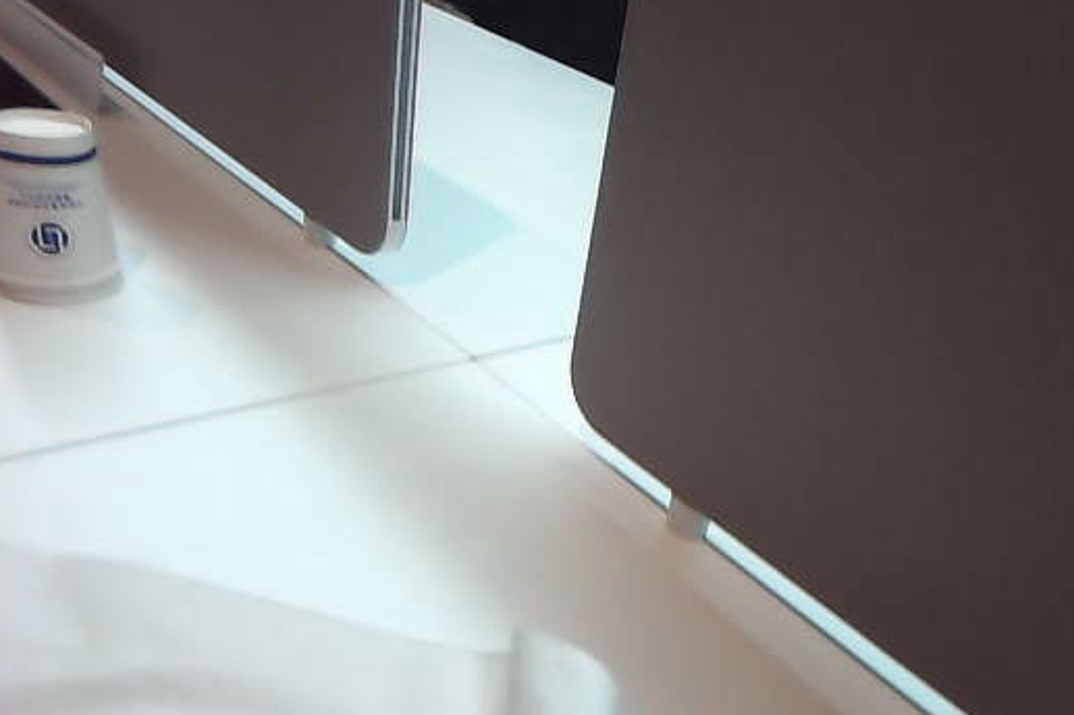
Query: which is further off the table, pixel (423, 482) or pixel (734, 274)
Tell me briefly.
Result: It's pixel (734, 274).
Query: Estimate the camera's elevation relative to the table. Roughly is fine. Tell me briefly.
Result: It's 291 mm up.
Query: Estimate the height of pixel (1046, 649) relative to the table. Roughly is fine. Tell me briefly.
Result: It's 75 mm up.
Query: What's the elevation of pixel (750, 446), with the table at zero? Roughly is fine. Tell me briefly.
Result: Its height is 77 mm.
